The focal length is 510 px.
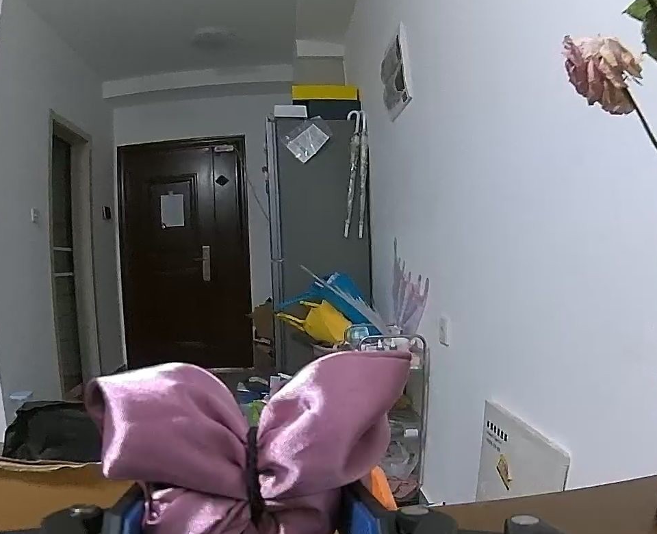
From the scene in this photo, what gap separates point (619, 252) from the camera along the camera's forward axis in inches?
29.35

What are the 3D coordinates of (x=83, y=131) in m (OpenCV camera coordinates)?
(-1.843, -1.132, 3.569)

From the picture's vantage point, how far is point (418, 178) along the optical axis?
190.8cm

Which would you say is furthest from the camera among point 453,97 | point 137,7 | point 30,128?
point 137,7

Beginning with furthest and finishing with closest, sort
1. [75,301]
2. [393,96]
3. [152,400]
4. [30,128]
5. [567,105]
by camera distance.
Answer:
[75,301], [30,128], [393,96], [567,105], [152,400]

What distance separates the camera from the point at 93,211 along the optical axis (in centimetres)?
376.6

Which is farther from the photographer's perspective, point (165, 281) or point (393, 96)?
point (165, 281)

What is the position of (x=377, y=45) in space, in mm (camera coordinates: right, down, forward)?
(271, -1107, 2368)

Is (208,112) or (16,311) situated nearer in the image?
(16,311)

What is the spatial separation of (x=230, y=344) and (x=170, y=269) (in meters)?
0.864

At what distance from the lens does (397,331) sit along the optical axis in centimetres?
210.6

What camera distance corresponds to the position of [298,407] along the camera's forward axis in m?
0.125

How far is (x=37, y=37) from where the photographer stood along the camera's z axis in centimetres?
265.5

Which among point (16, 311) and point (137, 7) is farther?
point (137, 7)

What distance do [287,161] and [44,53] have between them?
1.814m

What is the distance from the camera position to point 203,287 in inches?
175.47

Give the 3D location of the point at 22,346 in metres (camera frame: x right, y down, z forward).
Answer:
(-1.709, 0.395, 2.470)

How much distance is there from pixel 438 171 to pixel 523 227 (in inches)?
24.19

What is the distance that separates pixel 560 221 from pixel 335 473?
0.953 m

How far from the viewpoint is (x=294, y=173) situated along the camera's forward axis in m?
2.808

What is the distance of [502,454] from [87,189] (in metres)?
3.586

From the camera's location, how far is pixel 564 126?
0.887 m

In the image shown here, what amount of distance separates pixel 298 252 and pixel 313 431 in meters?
2.694
